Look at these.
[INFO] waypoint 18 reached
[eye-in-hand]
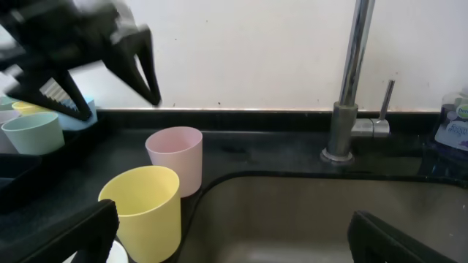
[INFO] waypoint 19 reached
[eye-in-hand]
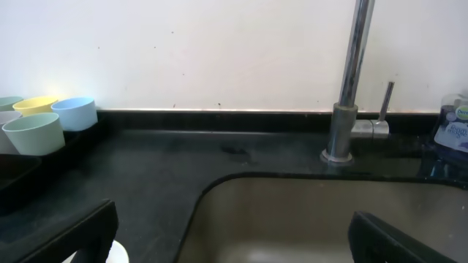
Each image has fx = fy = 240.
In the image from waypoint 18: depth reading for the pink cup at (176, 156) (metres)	0.305
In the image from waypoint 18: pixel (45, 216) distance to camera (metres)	0.320
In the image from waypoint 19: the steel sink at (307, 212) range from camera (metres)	0.381
